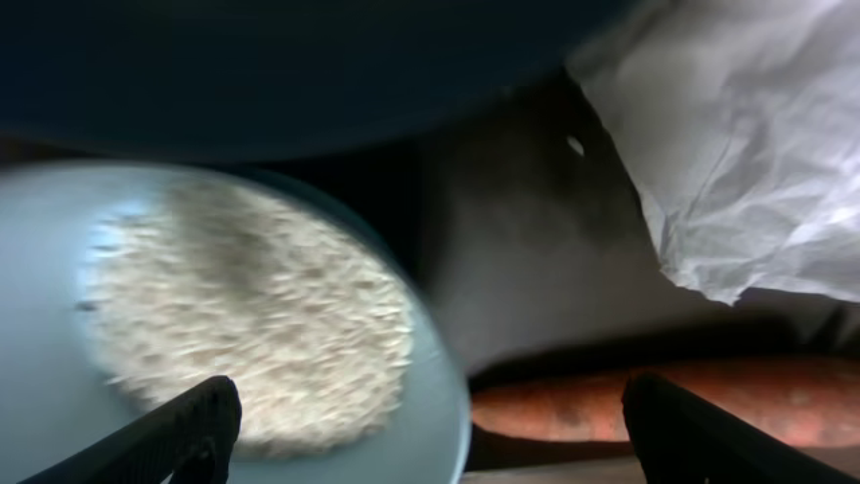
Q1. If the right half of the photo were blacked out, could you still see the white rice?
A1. yes

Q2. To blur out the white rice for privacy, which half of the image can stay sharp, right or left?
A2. right

